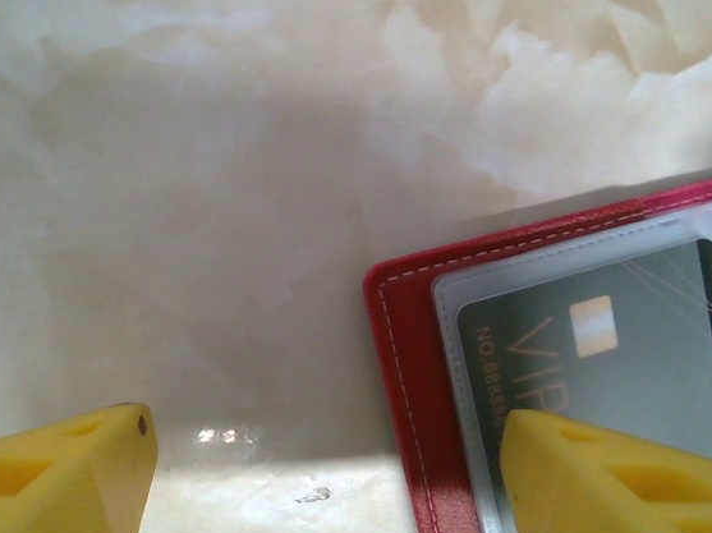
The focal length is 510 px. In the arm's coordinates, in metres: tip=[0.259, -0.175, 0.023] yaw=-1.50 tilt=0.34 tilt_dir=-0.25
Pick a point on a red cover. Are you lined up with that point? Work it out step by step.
Red cover: at (398, 285)
Where the gripper would land: (322, 403)
Error right in the image ≈ 0.014 m
Error up in the image ≈ 0.026 m
Image right, in the arm's axes = (cos(yaw), sin(yaw)) = (cos(-1.50), sin(-1.50)) = (0.071, -0.997)
Image up, in the arm's axes = (-sin(yaw), cos(yaw)) = (0.997, 0.071)
Move = error right × image right + error up × image up = 0.014 × (0.071, -0.997) + 0.026 × (0.997, 0.071) = (0.027, -0.012) m
New position = tip + move = (0.259, -0.175) + (0.027, -0.012) = (0.286, -0.187) m
Length of the move = √(0.027² + (-0.012)²) = 0.030 m
Lined up (within 0.02 m)? 0.030 ≥ 0.02, so no
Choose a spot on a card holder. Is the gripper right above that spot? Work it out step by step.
Card holder: at (505, 276)
Where the gripper would land: (322, 403)
Error right in the image ≈ 0.034 m
Error up in the image ≈ 0.028 m
Image right, in the arm's axes = (cos(yaw), sin(yaw)) = (cos(-1.50), sin(-1.50)) = (0.071, -0.997)
Image up, in the arm's axes = (-sin(yaw), cos(yaw)) = (0.997, 0.071)
Move = error right × image right + error up × image up = 0.034 × (0.071, -0.997) + 0.028 × (0.997, 0.071) = (0.030, -0.032) m
New position = tip + move = (0.259, -0.175) + (0.030, -0.032) = (0.289, -0.207) m
Length of the move = √(0.030² + (-0.032)²) = 0.044 m
Lined up (within 0.02 m)? 0.044 ≥ 0.02, so no
